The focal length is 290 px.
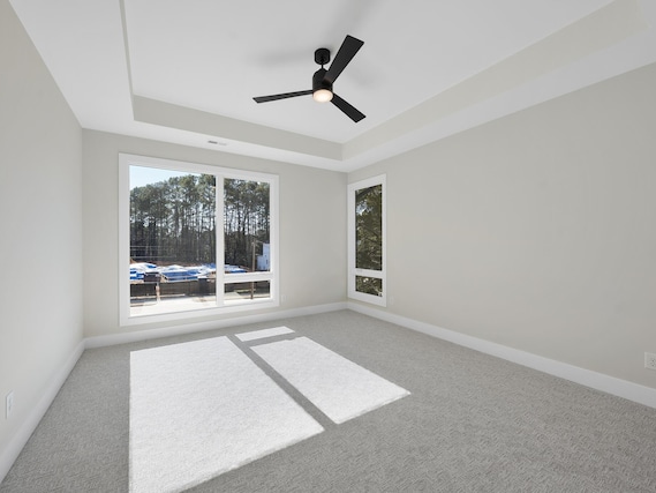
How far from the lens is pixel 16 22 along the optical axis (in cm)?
165

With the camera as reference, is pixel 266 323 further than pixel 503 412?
Yes

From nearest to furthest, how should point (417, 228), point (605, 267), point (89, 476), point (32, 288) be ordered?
point (89, 476) → point (32, 288) → point (605, 267) → point (417, 228)

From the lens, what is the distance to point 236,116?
3.65 meters

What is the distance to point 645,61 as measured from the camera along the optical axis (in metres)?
2.31

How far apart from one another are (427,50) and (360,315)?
371 cm

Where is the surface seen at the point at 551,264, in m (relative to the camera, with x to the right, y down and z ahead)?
(2.07, 0.17, 2.87)

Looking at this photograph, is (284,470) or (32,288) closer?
(284,470)

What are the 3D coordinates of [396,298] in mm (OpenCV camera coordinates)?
(1003, 779, 4486)

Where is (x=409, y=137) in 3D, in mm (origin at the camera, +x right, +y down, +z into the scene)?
(1015, -1364, 3772)

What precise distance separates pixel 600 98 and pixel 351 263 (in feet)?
12.2

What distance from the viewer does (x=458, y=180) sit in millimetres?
3654

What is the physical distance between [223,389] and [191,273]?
211 centimetres

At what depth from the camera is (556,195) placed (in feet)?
9.31

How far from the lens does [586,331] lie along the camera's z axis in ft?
8.73

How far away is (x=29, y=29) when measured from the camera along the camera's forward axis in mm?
1744

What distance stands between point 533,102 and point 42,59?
4094 millimetres

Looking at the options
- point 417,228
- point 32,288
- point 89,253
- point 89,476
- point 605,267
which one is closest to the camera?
point 89,476

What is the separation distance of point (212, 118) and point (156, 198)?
1.28 meters

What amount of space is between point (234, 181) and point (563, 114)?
153 inches

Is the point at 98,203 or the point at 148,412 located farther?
the point at 98,203

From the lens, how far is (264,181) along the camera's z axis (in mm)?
4622

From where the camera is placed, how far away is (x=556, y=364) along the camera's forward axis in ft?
9.24
